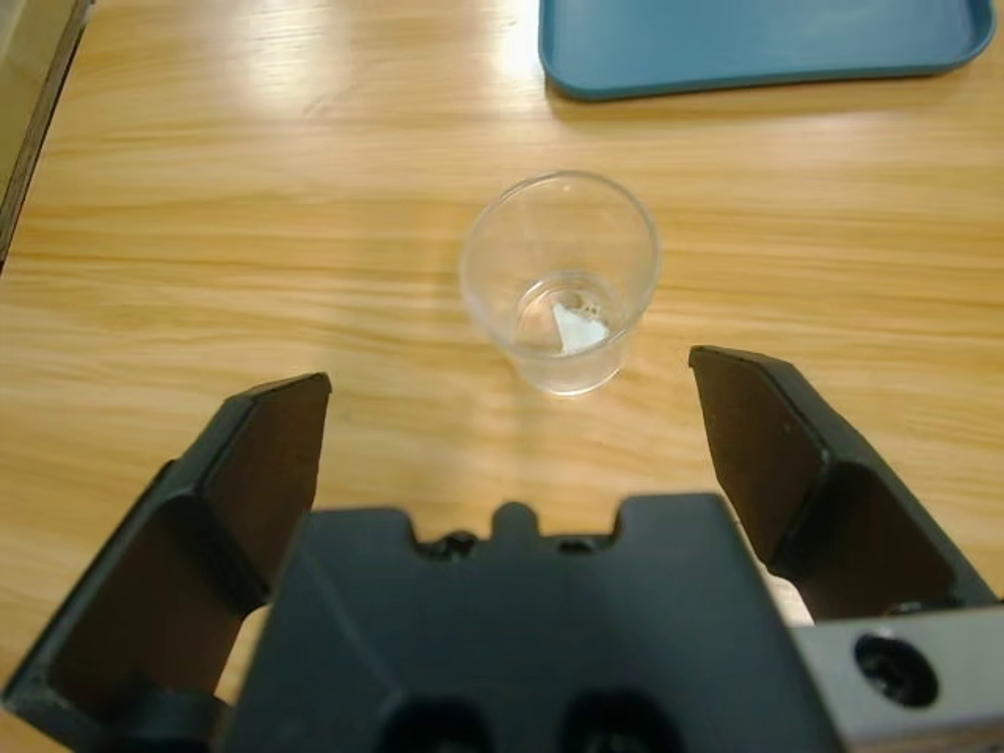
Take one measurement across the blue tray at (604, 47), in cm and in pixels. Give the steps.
Actual size ≈ 23.1 cm
Edges: (540, 50), (981, 50)
Size in the image = 981 - 540 = 441 px
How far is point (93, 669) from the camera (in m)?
0.06
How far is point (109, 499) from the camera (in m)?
0.29
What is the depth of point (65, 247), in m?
0.33
